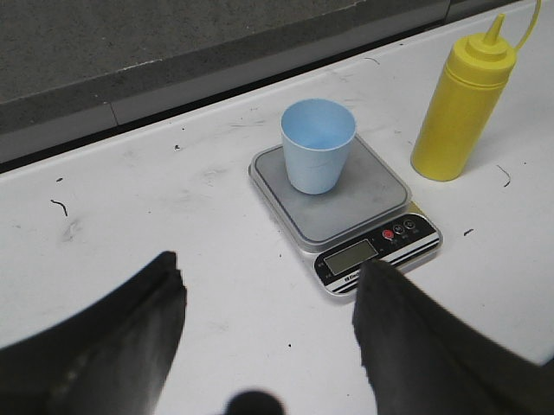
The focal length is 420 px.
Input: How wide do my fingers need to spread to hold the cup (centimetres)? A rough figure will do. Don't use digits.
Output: Six centimetres
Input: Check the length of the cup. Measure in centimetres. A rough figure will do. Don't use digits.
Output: Ten centimetres
